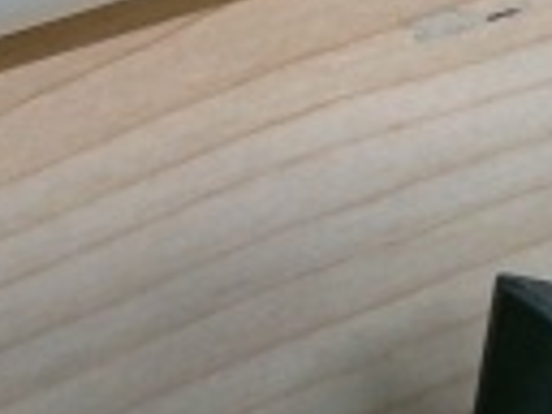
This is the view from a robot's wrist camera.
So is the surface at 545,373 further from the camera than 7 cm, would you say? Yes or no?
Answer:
Yes.
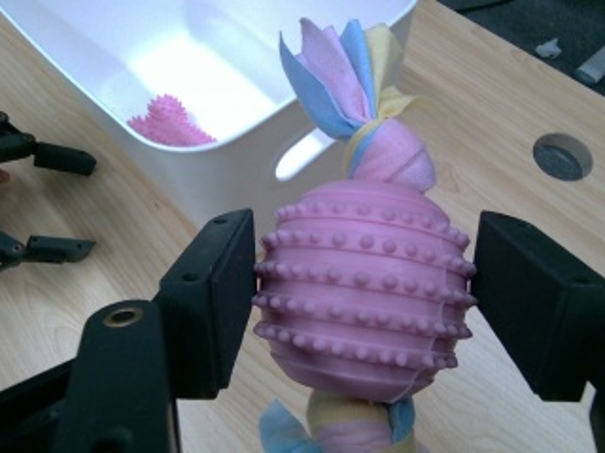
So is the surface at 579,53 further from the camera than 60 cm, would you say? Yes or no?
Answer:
Yes.
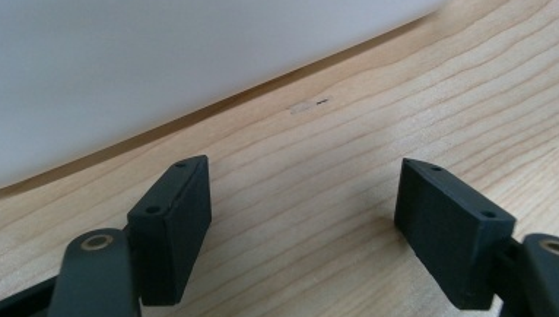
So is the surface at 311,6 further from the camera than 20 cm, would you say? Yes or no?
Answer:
No.
